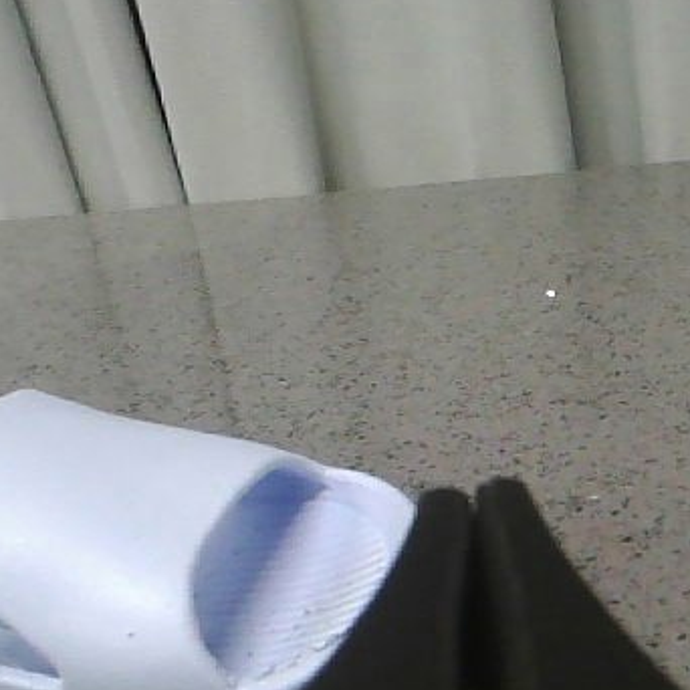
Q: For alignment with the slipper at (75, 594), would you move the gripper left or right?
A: left
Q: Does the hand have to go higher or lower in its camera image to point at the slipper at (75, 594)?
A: down
